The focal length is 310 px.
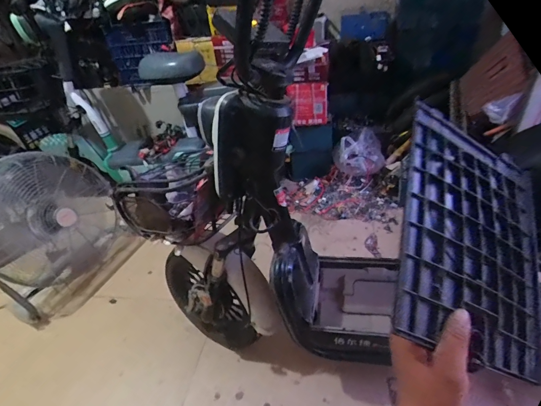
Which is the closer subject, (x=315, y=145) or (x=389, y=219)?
(x=389, y=219)

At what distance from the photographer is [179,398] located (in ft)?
2.982

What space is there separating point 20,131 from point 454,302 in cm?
205.2

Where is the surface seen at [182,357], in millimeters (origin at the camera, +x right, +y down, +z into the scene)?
(-276, 493, 1015)

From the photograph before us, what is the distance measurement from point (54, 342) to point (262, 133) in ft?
3.507

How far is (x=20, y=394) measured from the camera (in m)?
0.986

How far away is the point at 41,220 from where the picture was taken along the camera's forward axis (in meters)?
1.156

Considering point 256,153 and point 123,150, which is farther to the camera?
point 123,150

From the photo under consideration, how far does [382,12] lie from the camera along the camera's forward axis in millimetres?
1567

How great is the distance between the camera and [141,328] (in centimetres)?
113.5

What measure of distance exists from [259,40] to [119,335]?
1074mm

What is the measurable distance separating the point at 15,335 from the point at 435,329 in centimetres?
136.3

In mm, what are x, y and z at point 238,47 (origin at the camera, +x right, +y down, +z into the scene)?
(-43, -218, 442)

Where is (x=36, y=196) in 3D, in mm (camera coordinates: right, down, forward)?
(-817, -25, 1159)

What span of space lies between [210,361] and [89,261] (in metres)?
0.706

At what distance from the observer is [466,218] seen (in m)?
0.376

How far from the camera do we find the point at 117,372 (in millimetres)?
1015

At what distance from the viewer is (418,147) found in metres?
0.392

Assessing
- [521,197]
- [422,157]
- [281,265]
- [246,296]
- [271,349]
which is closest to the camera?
[422,157]

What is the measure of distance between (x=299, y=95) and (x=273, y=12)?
478 millimetres

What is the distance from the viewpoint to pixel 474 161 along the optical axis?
0.437 m

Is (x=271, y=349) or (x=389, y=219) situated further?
(x=389, y=219)

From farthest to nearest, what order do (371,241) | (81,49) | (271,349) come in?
(81,49), (371,241), (271,349)
